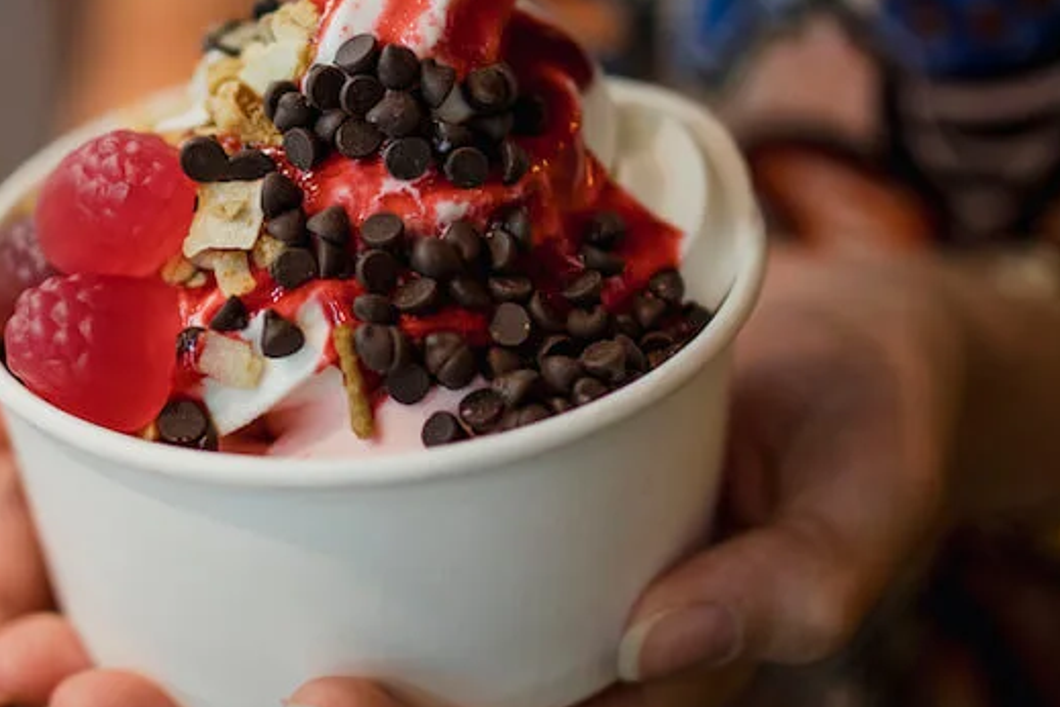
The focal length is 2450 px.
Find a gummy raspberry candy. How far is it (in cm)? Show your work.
Position in the image: (99, 346)
Endpoints: (7, 321), (174, 370)
Apparent size = √((174 - 7)² + (370 - 321)²) = 174 px
Physical size ≈ 2.5 cm
Depth = focal length × physical size / apparent size = 2450 × 2.5 / 174 = 35.2 cm
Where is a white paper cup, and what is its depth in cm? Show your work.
Position in the image: (389, 522)
Endpoints: (58, 581), (719, 442)
Apparent size = √((719 - 58)² + (581 - 442)²) = 675 px
Physical size ≈ 9.7 cm
Depth = focal length × physical size / apparent size = 2450 × 9.7 / 675 = 35.2 cm
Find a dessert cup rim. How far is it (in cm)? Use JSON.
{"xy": [382, 460], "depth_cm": 33.2}
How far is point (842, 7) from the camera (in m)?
0.478
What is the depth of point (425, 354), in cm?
34.8
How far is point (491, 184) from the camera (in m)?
0.360
